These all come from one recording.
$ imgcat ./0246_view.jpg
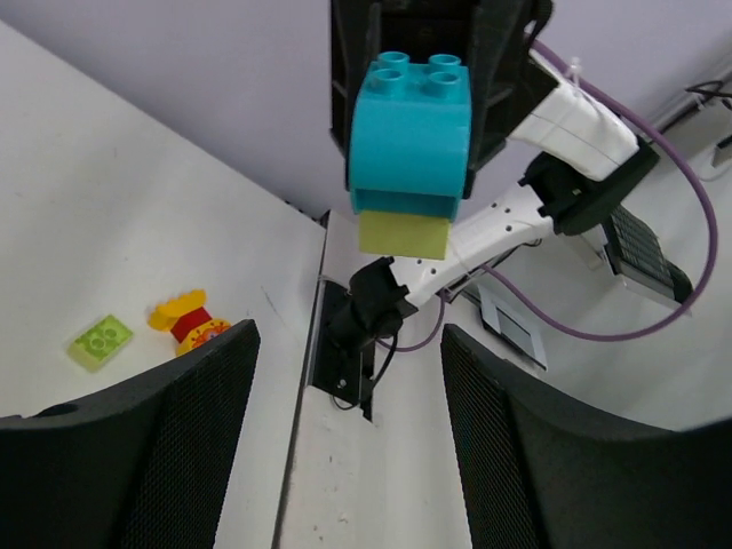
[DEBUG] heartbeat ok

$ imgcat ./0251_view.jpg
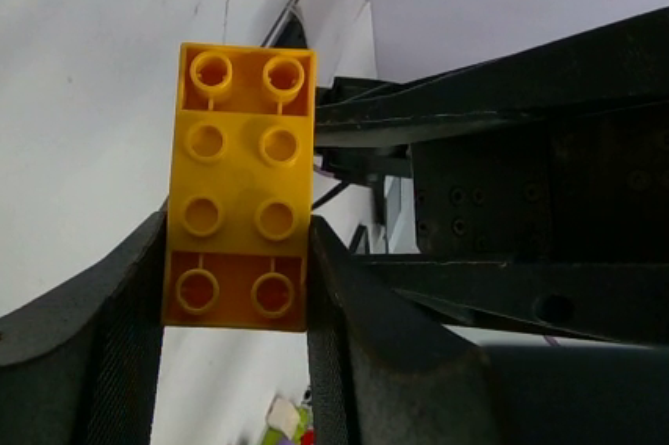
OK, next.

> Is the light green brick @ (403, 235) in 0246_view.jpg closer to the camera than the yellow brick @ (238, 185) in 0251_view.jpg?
No
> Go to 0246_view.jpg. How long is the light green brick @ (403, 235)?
32 mm
